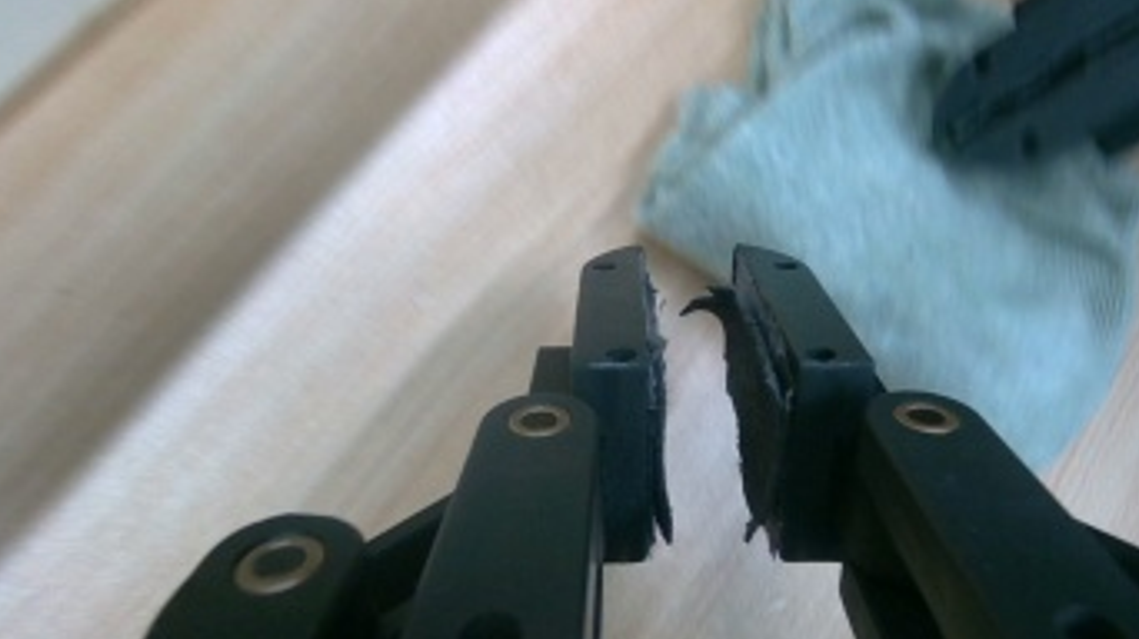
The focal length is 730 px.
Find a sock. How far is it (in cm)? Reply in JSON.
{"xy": [914, 254], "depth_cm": 10.7}
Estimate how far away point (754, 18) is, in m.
0.14
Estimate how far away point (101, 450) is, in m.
0.10
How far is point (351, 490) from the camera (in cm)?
11.2
